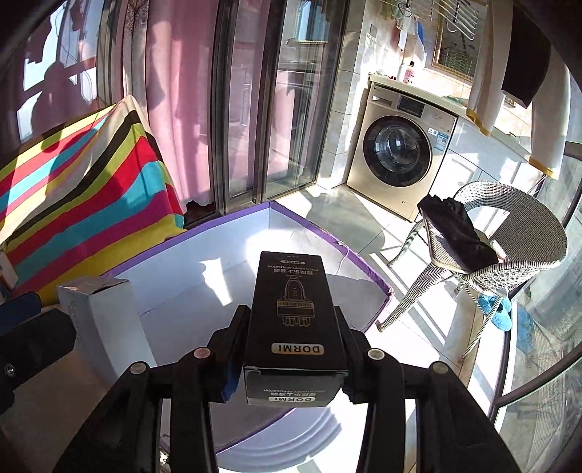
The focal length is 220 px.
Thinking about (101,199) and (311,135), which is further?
(311,135)

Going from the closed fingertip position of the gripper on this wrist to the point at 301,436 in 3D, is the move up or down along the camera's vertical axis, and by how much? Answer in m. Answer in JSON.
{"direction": "down", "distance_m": 0.191}

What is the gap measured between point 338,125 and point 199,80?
905 mm

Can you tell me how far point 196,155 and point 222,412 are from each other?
42.70 inches

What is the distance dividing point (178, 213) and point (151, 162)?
104 millimetres

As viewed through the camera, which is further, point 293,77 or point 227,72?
point 293,77

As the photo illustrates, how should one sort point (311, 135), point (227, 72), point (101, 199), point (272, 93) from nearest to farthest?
point (101, 199) < point (227, 72) < point (272, 93) < point (311, 135)

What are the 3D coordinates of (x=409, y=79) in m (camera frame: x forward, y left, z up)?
(1.094, -0.894, 1.260)

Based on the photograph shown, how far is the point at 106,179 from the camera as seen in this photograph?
0.284 m

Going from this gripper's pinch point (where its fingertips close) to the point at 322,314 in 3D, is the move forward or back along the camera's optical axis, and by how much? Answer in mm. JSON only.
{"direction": "back", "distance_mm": 38}

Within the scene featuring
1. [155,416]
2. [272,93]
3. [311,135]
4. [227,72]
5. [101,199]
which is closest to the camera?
[155,416]

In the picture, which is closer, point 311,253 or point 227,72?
point 311,253

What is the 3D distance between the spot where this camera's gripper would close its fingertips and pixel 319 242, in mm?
216

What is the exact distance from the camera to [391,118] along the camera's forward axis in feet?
3.676

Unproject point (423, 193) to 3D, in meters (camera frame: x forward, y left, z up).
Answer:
(1.253, -0.904, 0.382)

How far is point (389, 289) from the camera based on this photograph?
0.846 ft

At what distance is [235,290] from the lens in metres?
0.363

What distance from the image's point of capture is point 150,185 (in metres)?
0.267

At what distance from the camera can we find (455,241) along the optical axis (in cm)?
56.5

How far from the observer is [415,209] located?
4.432 feet

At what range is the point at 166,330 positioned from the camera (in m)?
0.288

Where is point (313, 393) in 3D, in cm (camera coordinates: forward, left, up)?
(7.6, -1.1, -5.6)

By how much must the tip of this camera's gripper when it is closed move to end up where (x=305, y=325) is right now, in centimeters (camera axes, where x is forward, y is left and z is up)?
(-4.3, -0.6, 0.7)

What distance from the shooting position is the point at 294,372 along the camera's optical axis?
69mm

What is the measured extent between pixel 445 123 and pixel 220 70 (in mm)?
1244

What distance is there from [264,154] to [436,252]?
3.063 feet

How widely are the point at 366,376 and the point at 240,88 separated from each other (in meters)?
1.132
